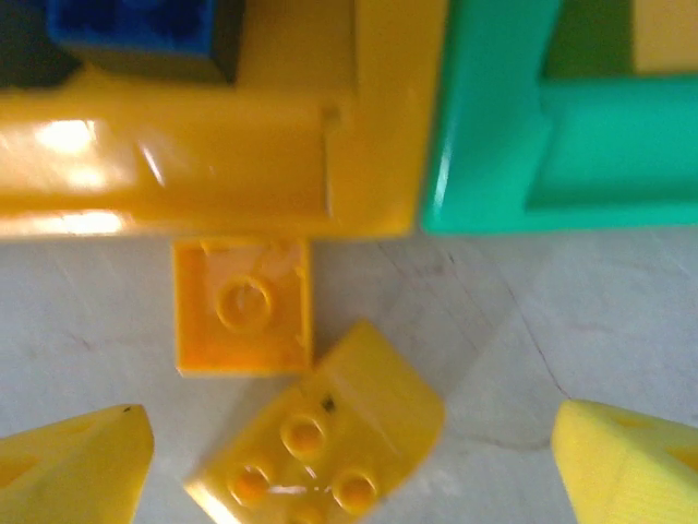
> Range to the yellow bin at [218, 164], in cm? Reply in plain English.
The depth is 6.9 cm.
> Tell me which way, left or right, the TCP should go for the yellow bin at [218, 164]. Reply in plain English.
Hmm, left.
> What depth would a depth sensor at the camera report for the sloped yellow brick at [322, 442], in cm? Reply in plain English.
Roughly 9.3 cm.
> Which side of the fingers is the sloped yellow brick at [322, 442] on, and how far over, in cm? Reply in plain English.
0.6 cm to the left, roughly.
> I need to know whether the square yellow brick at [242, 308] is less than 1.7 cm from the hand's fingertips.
no
